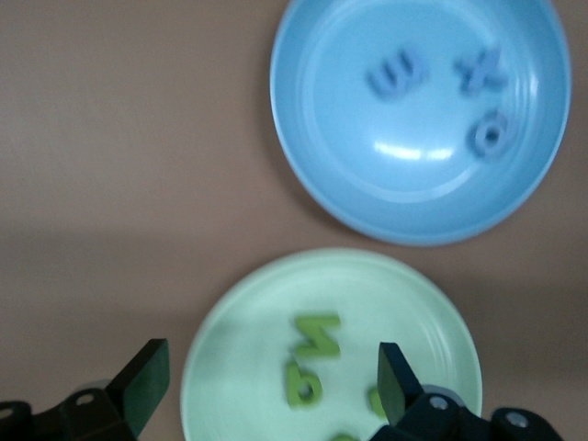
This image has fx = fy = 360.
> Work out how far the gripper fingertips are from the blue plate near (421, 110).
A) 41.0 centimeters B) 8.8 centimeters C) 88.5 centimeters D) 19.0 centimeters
D) 19.0 centimeters
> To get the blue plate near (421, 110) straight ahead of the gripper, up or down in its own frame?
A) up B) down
A) up
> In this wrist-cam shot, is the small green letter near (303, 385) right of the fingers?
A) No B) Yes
B) Yes
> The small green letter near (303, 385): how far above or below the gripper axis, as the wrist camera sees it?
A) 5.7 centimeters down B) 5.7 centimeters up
A) 5.7 centimeters down
